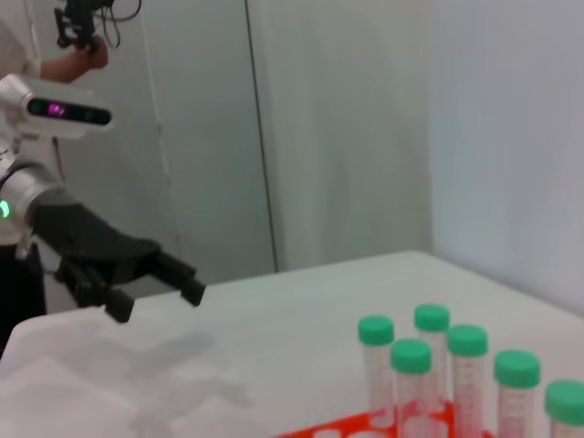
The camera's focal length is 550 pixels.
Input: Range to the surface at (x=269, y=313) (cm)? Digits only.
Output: 71.2
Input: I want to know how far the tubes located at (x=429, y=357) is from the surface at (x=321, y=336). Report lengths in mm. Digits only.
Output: 342
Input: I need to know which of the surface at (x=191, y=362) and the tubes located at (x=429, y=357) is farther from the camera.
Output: surface at (x=191, y=362)
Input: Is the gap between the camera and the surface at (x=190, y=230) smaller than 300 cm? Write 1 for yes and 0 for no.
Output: 1
